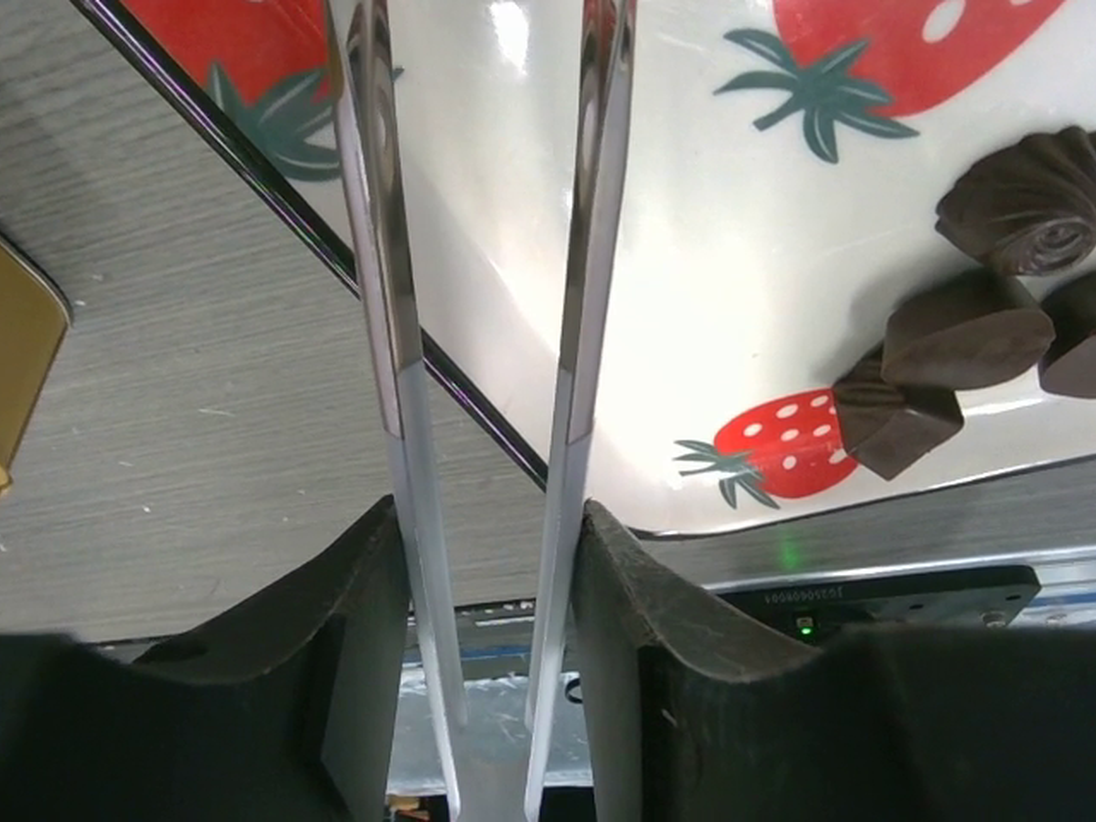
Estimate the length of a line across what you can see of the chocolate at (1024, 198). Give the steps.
Real size ≈ 2.5 cm
Edges: (1014, 146), (1039, 274)
Apparent size = sqrt((1039 - 1014)^2 + (274 - 146)^2) = 130 px
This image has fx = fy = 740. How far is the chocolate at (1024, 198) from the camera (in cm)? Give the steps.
Distance from the camera = focal length * real size / apparent size = 740 * 2.5 / 130 = 14.2 cm
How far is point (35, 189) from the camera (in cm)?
15.1
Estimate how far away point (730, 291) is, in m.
0.175
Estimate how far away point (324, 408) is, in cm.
21.9
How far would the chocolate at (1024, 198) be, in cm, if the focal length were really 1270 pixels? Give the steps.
Distance from the camera = focal length * real size / apparent size = 1270 * 2.5 / 130 = 24.4 cm
